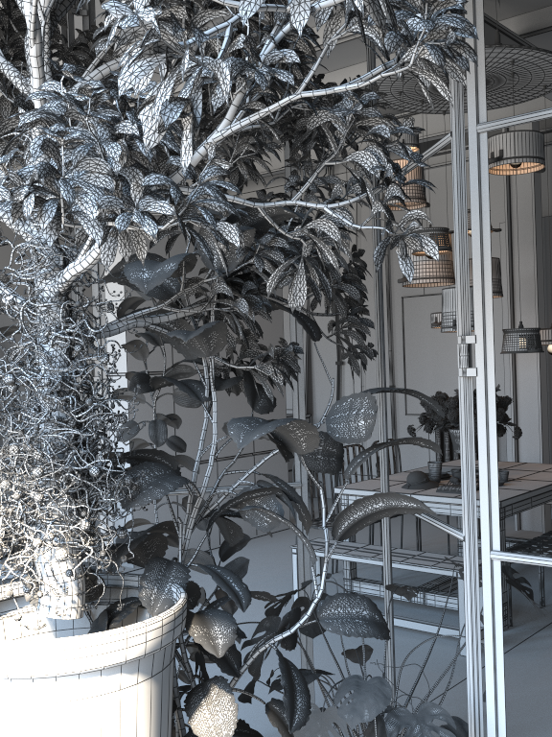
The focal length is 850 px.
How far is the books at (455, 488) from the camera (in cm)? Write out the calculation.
Edges: (438, 486), (479, 490)
Real span ≈ 26.6 cm
Apparent span = √((479 − 438)² + (490 − 486)²) = 41 px
Depth = focal length × real span / apparent span = 850 × 26.6 / 41 = 551.5 cm
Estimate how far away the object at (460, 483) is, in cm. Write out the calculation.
Edges: (446, 481), (478, 486)
Real span ≈ 22.3 cm
Apparent span = √((478 − 446)² + (486 − 481)²) = 32 px
Depth = focal length × real span / apparent span = 850 × 22.3 / 32 = 592.3 cm
